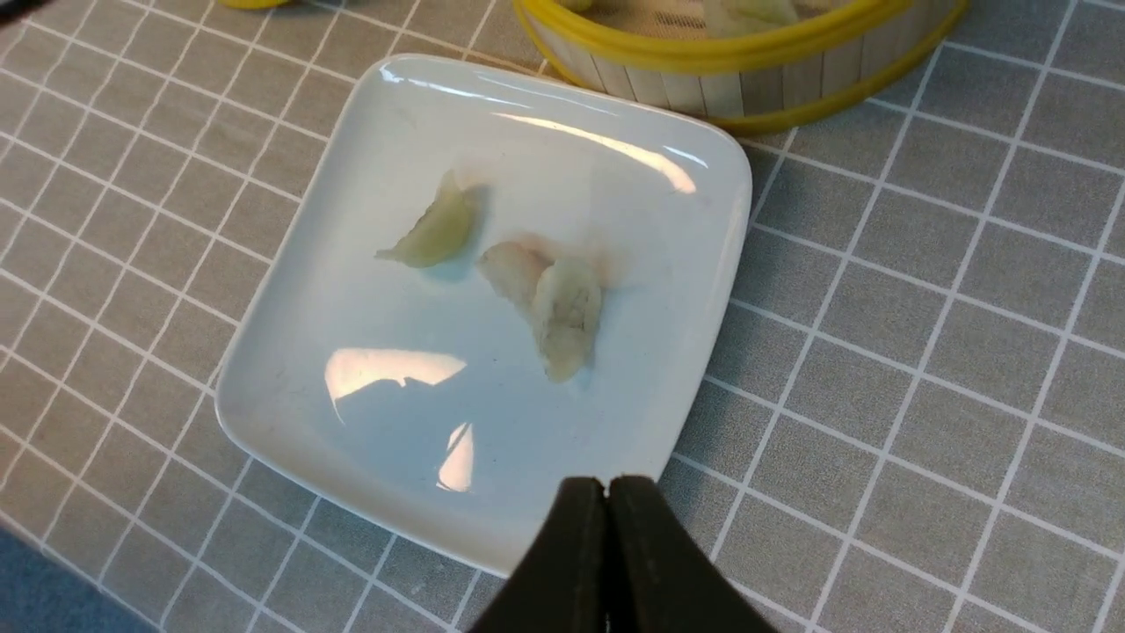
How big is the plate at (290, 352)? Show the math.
Physical size ~ 23.7 cm
Edge pixels: (391, 530), (589, 93)
Apparent size = sqrt((589 - 391)**2 + (530 - 93)**2) = 480 px
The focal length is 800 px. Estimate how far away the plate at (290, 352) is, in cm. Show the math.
Distance from the camera = focal length * physical size / apparent size = 800 * 23.7 / 480 = 39.5 cm
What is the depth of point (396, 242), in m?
0.430
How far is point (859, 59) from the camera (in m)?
0.357
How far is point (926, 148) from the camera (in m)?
0.376
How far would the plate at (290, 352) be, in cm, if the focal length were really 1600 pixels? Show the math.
Distance from the camera = focal length * physical size / apparent size = 1600 * 23.7 / 480 = 79.0 cm
